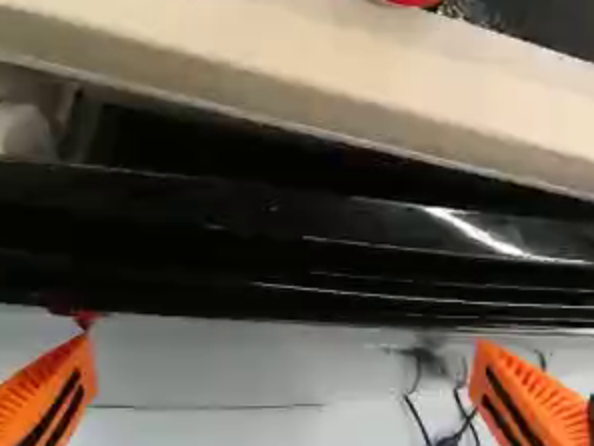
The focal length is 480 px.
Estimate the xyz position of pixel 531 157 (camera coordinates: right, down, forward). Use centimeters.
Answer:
(8.9, -2.5, 18.7)

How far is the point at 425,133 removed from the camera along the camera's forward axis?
0.584 ft

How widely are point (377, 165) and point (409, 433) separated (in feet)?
2.940

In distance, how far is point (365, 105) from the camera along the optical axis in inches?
6.63

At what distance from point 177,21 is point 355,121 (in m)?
0.068

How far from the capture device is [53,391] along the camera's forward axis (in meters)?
0.144

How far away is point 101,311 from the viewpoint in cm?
14.7

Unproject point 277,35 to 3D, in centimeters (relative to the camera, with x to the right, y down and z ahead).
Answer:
(-0.7, -6.4, 16.5)

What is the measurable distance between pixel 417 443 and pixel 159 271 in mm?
955

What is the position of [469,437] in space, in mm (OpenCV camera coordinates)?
(358, 447, 986)

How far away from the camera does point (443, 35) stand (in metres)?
0.189

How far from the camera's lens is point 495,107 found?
18.3 cm

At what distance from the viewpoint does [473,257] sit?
164 mm

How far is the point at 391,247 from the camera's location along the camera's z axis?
0.157 metres

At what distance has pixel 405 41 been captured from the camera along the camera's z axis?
0.182 m
